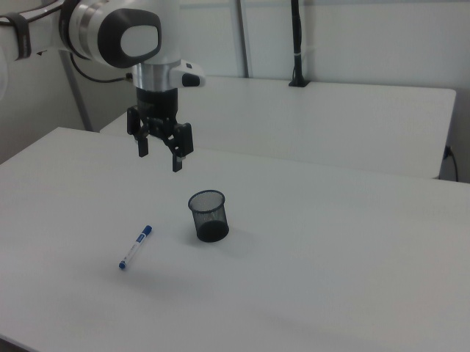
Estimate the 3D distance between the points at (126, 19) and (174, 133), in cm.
25.6
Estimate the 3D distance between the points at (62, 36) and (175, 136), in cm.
26.6
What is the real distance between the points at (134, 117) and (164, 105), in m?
0.101
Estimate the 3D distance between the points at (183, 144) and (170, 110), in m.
0.067
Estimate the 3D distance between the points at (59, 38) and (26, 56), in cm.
6.2
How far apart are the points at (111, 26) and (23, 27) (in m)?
0.131
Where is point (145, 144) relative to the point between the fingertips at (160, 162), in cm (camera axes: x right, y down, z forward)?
-3.3, -3.6, 0.9
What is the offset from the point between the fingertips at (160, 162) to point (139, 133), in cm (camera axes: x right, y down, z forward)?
-3.9, -5.6, -1.8
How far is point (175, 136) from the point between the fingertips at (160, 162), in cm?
7.5
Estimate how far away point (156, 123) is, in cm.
84.4
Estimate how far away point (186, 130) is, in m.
0.825
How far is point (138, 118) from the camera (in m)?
0.882
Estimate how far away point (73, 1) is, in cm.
69.7
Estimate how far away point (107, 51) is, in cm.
66.2
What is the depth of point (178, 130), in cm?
81.5
